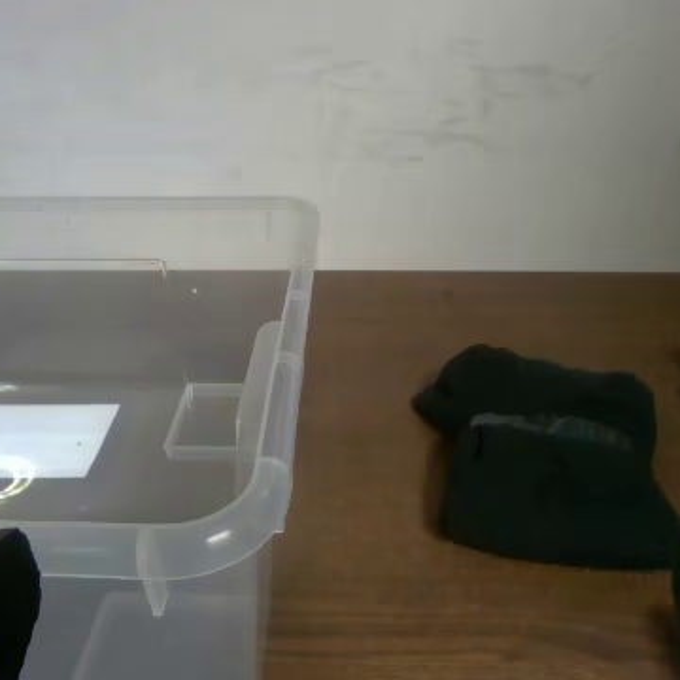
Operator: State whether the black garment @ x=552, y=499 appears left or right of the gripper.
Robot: Right
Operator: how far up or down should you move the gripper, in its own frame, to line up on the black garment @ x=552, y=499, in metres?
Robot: 0.130 m down
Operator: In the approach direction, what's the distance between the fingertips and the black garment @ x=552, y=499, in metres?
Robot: Approximately 0.174 m
